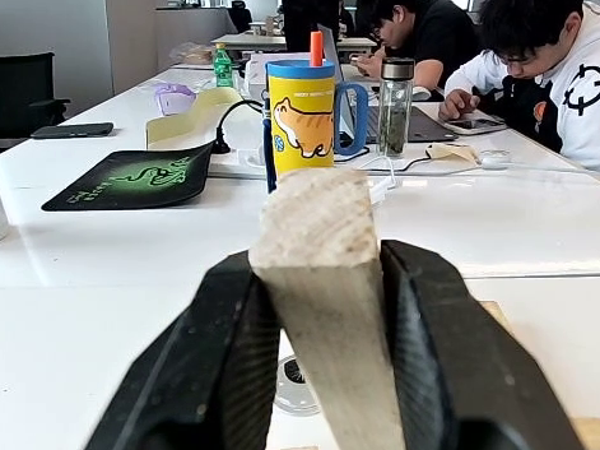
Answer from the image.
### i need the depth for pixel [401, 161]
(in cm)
75.2 centimetres.

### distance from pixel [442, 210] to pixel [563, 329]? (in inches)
9.8 inches.

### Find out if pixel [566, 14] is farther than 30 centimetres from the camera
Yes.

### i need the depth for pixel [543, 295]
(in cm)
38.8 centimetres.

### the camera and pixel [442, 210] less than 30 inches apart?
Yes.

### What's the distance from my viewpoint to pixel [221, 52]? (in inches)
51.8 inches.

